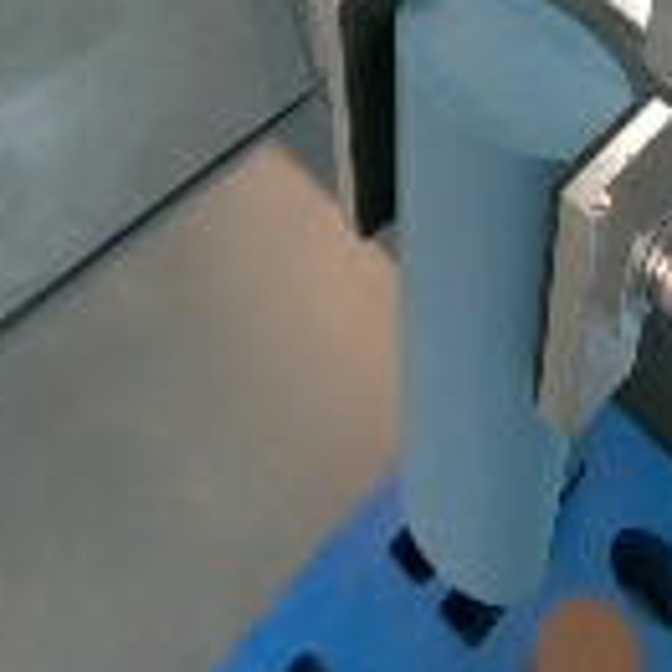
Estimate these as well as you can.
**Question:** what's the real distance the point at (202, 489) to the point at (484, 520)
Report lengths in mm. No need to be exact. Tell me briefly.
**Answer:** Roughly 303 mm in a straight line.

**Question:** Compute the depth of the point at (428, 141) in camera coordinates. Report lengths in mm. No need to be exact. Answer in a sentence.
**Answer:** The point at (428, 141) sits about 133 mm away.

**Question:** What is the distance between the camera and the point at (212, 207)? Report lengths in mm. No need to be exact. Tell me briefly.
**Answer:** Roughly 552 mm from the viewpoint.

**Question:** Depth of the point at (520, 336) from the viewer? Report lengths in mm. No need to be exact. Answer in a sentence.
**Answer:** That's 142 mm.

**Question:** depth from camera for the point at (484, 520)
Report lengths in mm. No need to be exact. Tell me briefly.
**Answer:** Depth: 172 mm.

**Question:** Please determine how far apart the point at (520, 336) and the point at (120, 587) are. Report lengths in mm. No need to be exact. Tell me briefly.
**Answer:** Straight line: 339 mm.

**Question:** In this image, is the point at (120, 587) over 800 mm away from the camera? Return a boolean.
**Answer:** false

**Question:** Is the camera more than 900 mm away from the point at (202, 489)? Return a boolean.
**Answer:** false

